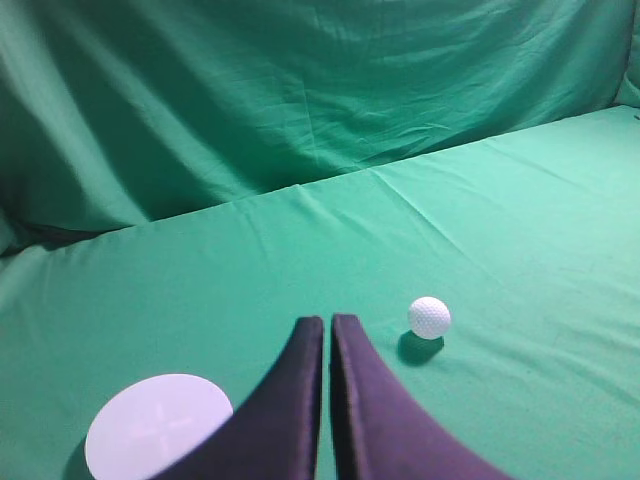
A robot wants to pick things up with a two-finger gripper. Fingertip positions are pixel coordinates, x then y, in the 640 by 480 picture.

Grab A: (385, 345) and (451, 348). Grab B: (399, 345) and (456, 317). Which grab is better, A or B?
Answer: B

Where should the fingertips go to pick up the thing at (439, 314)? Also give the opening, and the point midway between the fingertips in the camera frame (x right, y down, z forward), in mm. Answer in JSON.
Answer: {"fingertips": [[396, 329], [461, 332]], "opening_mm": 60, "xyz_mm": [105, 105, 477]}

